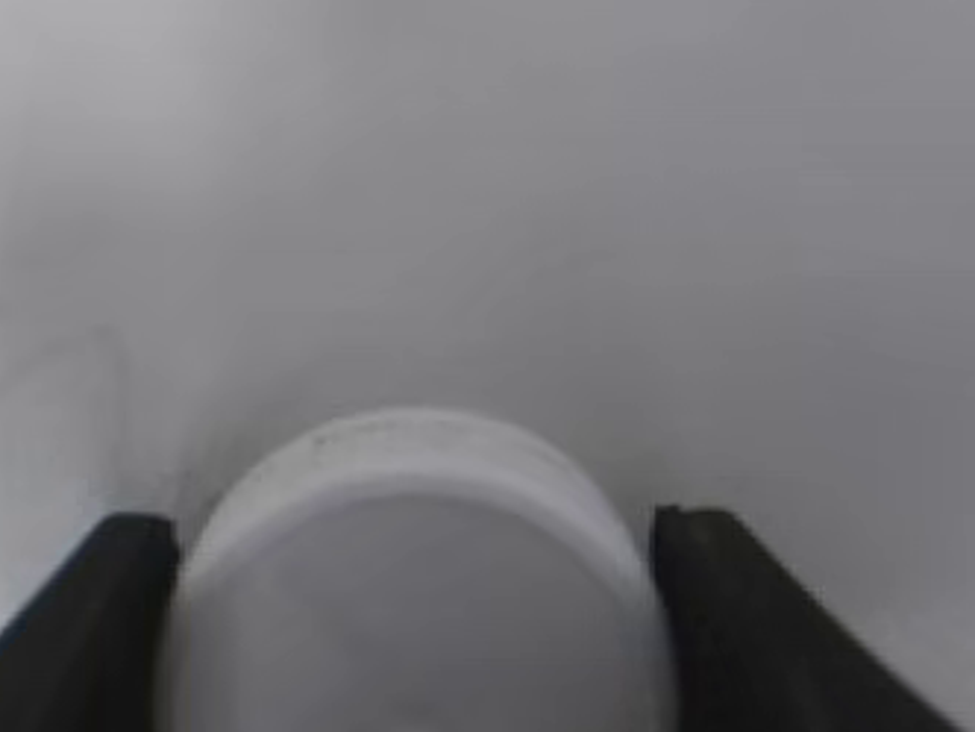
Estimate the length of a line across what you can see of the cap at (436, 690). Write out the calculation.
Real span: about 3.7 cm
Edge pixels: (160, 690), (673, 690)
Span in pixels = 673 - 160 = 513 px
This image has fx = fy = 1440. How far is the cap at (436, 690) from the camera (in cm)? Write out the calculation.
Depth = focal length * real span / span in pixels = 1440 * 3.7 / 513 = 10.4 cm
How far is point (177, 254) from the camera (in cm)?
11.8
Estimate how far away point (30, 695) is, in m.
0.088
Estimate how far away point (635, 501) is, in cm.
12.4
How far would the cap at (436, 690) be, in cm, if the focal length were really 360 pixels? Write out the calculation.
Depth = focal length * real span / span in pixels = 360 * 3.7 / 513 = 2.6 cm
